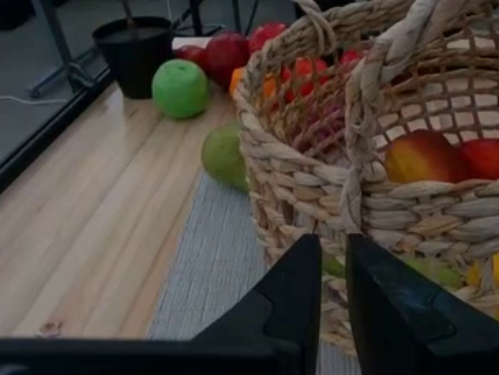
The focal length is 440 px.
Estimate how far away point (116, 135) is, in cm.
61.2
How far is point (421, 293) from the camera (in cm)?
7.4
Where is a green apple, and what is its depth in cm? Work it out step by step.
Position in the image: (182, 97)
Endpoints: (181, 60), (181, 117)
Size in pixels = 117 - 60 = 57 px
Real size ≈ 8.1 cm
Distance = focal length * real size / size in pixels = 440 * 8.1 / 57 = 62.5 cm
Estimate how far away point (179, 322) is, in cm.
36.3
